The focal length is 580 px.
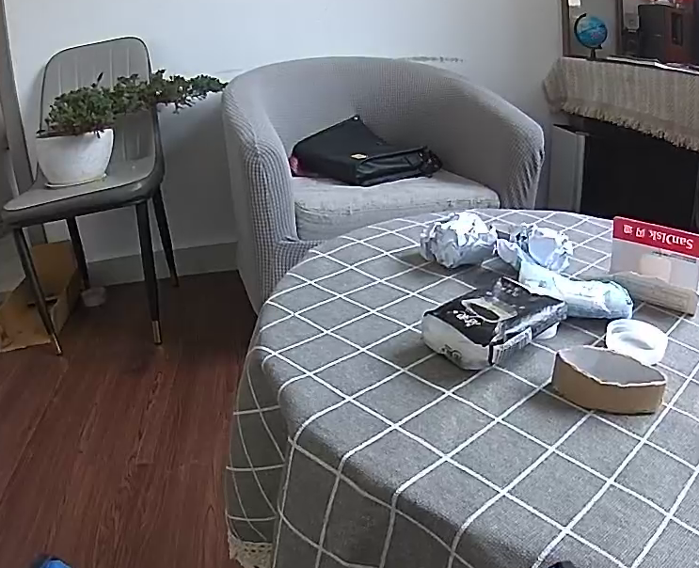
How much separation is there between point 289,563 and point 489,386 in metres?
0.142

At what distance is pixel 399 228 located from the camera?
539mm

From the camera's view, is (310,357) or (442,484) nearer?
(442,484)

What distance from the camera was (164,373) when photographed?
133.1 cm

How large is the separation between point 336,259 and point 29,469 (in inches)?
35.97

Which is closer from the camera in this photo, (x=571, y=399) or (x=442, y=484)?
(x=442, y=484)

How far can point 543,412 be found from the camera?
27.9 cm

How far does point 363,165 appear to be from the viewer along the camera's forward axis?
1.402m

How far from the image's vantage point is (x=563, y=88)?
177.5 centimetres

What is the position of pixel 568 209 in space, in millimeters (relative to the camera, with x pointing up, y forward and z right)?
(259, 1748, 694)

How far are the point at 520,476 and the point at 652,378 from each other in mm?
107

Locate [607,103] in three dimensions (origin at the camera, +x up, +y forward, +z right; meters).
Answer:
(0.557, 1.531, 0.752)

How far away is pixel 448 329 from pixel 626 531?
14.8 centimetres

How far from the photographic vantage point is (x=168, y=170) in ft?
5.764

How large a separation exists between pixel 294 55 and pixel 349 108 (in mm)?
255

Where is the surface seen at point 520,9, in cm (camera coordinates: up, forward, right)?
(93.1, 171.8, 57.1)

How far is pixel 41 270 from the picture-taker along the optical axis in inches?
68.27

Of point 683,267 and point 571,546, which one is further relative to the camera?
point 683,267

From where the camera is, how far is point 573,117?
1.749 m

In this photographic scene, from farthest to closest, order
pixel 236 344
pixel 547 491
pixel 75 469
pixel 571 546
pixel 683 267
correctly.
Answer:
pixel 236 344 → pixel 75 469 → pixel 683 267 → pixel 547 491 → pixel 571 546

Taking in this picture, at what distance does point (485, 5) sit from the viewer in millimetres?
1702

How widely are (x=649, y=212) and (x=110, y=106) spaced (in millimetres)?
1603

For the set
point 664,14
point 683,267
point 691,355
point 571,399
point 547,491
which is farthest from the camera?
point 664,14
